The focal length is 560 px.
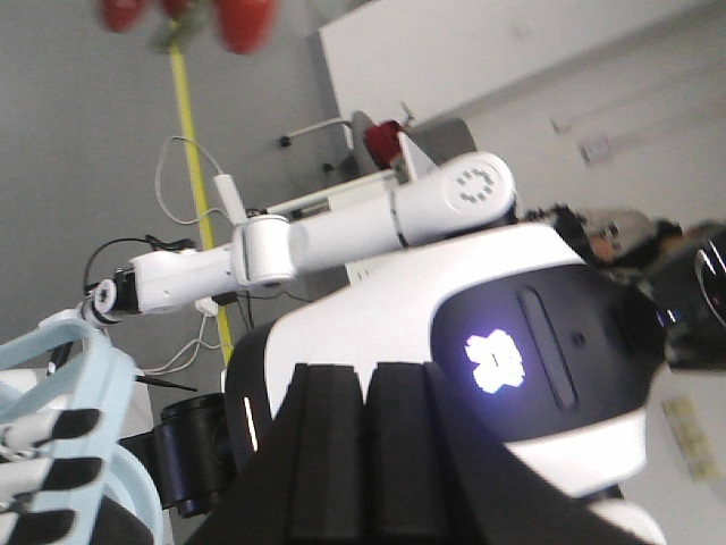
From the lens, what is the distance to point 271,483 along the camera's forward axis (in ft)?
0.266

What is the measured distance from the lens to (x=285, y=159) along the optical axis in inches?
123.91

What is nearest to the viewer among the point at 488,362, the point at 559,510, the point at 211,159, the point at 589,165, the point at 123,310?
the point at 559,510

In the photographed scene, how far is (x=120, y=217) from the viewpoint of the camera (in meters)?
1.807

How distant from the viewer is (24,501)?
0.798 feet

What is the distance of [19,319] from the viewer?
4.496ft

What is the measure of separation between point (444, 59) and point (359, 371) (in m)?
3.448

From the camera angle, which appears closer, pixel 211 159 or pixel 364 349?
pixel 364 349

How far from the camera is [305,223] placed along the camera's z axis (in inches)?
30.55

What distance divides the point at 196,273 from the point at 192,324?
118.9cm

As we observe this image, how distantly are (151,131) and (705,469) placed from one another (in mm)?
3054

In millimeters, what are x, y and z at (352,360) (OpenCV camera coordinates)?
(-10, 113, 590)

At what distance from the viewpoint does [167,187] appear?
208.2 centimetres

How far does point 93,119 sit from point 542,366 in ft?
5.829

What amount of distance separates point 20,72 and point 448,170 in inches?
60.07

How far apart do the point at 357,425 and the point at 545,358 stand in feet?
1.650

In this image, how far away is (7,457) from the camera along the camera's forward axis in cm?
27.6

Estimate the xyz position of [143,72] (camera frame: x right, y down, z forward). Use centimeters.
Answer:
(-85.7, -71.5, 221.1)

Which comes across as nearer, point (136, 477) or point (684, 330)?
point (136, 477)

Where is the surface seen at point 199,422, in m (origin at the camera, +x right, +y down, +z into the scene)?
(-0.216, 0.225, 0.746)

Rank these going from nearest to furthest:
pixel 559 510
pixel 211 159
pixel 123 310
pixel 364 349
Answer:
pixel 559 510 → pixel 364 349 → pixel 123 310 → pixel 211 159

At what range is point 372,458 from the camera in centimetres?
8.7

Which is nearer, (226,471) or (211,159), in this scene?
(226,471)
